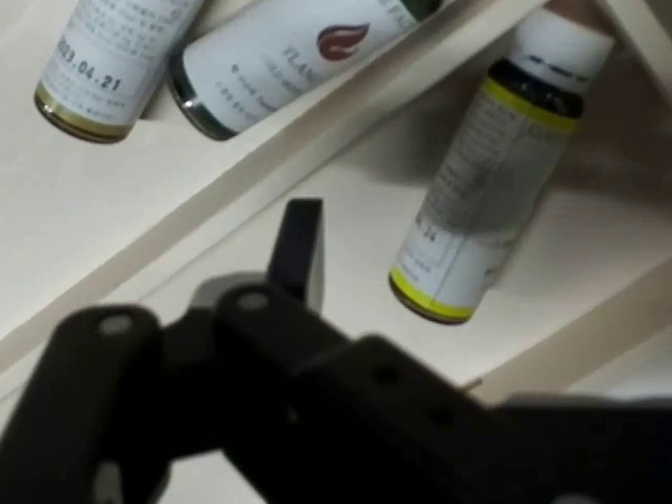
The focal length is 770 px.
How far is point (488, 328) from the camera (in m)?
0.21
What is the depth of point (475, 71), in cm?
18.6
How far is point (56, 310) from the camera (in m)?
0.21
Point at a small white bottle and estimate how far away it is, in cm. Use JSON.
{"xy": [525, 112], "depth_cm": 16.8}
